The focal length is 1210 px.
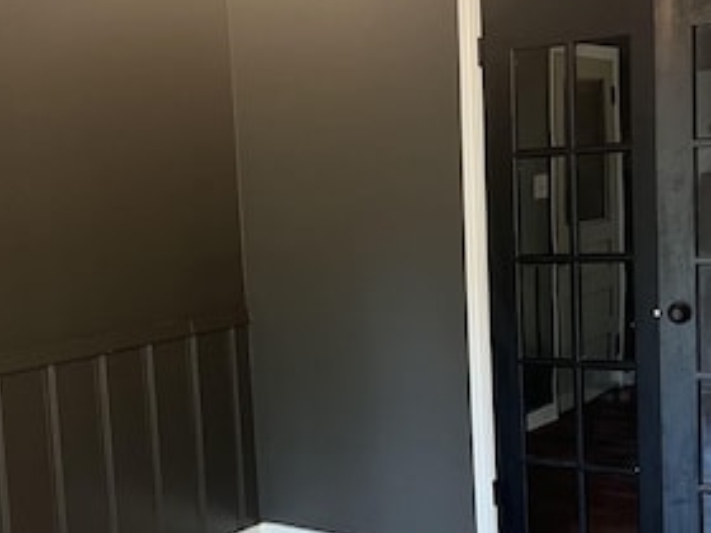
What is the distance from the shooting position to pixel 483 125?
13.3 feet

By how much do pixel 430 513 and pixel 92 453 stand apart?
123 centimetres

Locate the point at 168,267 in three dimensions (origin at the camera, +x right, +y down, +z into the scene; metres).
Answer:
(-0.67, 0.01, 4.29)

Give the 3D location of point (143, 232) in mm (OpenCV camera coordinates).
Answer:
(-736, -118, 4176)

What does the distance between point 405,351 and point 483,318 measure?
0.35 metres

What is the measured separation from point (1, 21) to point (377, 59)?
4.23 feet

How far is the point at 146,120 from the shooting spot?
13.8 ft

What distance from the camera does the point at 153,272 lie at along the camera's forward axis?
13.8ft

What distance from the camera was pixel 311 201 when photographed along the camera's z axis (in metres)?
4.47

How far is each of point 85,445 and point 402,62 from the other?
169cm

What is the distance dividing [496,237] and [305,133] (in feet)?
2.77

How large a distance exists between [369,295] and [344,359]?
10.5 inches

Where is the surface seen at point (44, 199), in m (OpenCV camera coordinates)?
(-0.99, -0.21, 3.80)

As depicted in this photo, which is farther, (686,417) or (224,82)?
(224,82)

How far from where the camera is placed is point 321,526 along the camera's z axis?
4588 millimetres

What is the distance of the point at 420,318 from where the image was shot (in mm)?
4271

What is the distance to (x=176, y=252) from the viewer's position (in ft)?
14.2

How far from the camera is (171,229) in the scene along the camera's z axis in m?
4.30

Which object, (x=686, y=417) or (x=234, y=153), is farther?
(x=234, y=153)

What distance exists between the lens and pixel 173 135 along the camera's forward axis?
4321 millimetres

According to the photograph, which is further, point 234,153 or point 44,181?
point 234,153
